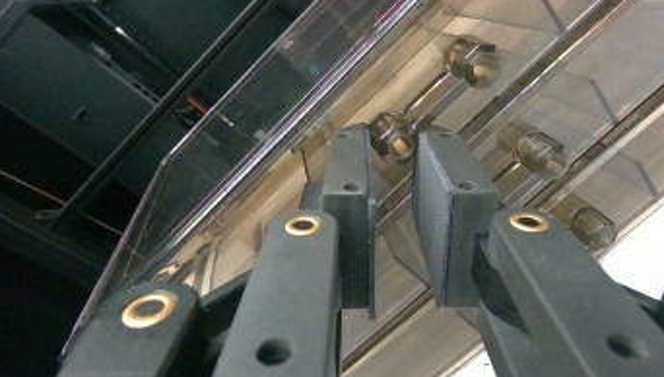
**Question:** What's the range from the camera to point (47, 280)? In inches, please.
**Answer:** 43.3 inches.

**Question:** Compute the depth of point (569, 37) in camera coordinates. In inches, please.
**Answer:** 4.0 inches.

**Question:** Estimate depth: point (167, 298). In inches, please.
**Answer:** 2.6 inches.

**Question:** Tell me which of point (150, 41) and point (37, 356) is more distant from the lens.
**Answer:** Point (150, 41).

**Question:** How much distance separates the camera from point (43, 288)? In inches, please.
**Answer:** 42.6 inches.

**Question:** How far back from the lens is point (519, 228)? In inches, please.
**Answer:** 2.8 inches.

